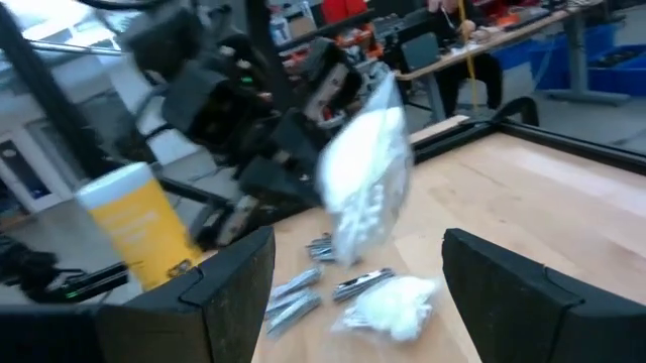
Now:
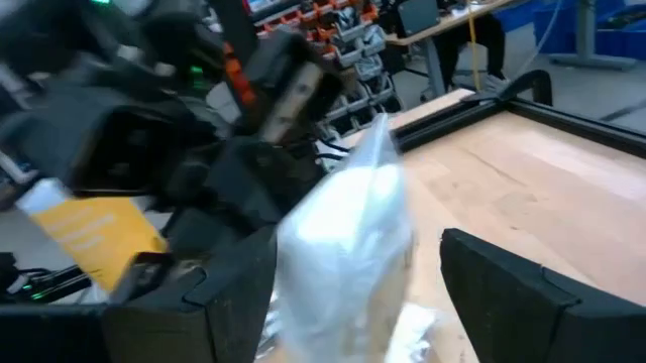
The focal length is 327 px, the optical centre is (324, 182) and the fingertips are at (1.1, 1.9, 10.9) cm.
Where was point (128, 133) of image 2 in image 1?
[223, 102]
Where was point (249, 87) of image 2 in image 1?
[299, 78]
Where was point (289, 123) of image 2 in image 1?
[325, 106]
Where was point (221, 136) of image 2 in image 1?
[276, 113]
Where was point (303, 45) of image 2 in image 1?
[336, 52]
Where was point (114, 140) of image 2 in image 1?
[215, 105]
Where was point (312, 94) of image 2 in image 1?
[340, 87]
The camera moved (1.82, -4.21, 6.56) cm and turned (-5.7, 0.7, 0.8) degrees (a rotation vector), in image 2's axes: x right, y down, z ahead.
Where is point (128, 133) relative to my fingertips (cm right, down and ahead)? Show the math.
In image 1: (223, 102)
Lens distortion: small
Corrected for the turn = (223, 102) rotated by (5.7, -0.7, -0.8) degrees = (214, 68)
Parallax in x = 214 − 128 = 86 px
Pixels from centre = 214 − 324 = -110 px
Depth = (focal length × move right − pixels from centre × move ahead) / parallax = (327 × 1.82 − (-110) × 6.56) / 86 = (595.14 − (-721.6)) / 86 = 1316.74 / 86 = 15.3 cm
Right of the camera = (x − centre x) × depth / focal length = (128 − 324) × 15.3 / 327 = -9.2 cm
Down from the camera = (y − centre y) × depth / focal length = (133 − 182) × 15.3 / 327 = -2.3 cm
From the fingertips = (right, down, depth) − fingertips = (-9.2, -2.3, 15.3) − (1.1, 1.9, 10.9) = (-10.3, -4.2, 4.4) cm
Would the fingertips close on that exact spot? no
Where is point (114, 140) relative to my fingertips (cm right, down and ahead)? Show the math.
In image 1: (215, 105)
Lens distortion: small
Corrected for the turn = (215, 105) rotated by (5.7, -0.7, -0.8) degrees = (206, 71)
Parallax in x = 206 − 114 = 92 px
Pixels from centre = 206 − 324 = -118 px
Depth = (focal length × move right − pixels from centre × move ahead) / parallax = (327 × 1.82 − (-118) × 6.56) / 92 = (595.14 − (-774.08)) / 92 = 1369.22 / 92 = 14.9 cm
Right of the camera = (x − centre x) × depth / focal length = (114 − 324) × 14.9 / 327 = -9.6 cm
Down from the camera = (y − centre y) × depth / focal length = (140 − 182) × 14.9 / 327 = -1.9 cm
From the fingertips = (right, down, depth) − fingertips = (-9.6, -1.9, 14.9) − (1.1, 1.9, 10.9) = (-10.7, -3.8, 4.0) cm
Would the fingertips close on that exact spot? no
